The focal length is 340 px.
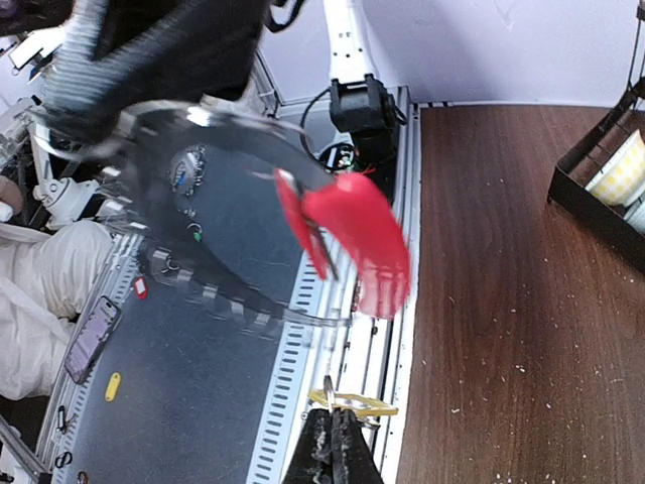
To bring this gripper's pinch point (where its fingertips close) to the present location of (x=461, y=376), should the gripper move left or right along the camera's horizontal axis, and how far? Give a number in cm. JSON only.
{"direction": "right", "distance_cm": 14.1}

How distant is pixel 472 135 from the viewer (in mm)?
519

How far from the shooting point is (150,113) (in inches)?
2.71

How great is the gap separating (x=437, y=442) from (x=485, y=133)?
467 mm

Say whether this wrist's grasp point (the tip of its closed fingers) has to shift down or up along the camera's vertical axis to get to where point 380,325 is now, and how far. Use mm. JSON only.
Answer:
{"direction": "down", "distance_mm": 46}

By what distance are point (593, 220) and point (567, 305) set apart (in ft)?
0.36

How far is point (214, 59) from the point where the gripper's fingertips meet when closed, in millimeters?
116

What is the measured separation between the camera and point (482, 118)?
537mm

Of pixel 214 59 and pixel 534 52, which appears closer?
pixel 214 59

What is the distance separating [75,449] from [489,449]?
601 mm

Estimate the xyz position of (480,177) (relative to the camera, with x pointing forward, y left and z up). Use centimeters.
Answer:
(46.6, -22.6, 9.0)

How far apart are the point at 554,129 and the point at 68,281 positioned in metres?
0.99

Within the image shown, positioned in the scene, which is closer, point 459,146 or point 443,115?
point 459,146

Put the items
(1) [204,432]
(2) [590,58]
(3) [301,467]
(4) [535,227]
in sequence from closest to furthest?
(3) [301,467], (1) [204,432], (4) [535,227], (2) [590,58]

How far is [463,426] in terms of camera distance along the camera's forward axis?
11.63 inches

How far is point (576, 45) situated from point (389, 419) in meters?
0.69

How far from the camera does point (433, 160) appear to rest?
20.11 inches

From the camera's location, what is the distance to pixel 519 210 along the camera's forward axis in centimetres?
41.6

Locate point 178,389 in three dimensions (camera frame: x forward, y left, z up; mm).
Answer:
(404, 201, -204)

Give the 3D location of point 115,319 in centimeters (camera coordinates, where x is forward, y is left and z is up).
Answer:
(50.0, 36.3, -13.8)

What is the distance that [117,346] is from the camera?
476 millimetres

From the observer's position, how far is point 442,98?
2.086 ft

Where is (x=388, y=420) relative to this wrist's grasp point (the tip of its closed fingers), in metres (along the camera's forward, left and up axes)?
(0.231, -0.063, -0.137)

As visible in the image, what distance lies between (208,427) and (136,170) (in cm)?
39.9

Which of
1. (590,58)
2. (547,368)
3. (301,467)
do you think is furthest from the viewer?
(590,58)

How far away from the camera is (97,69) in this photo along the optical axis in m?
0.06

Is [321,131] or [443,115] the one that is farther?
[321,131]
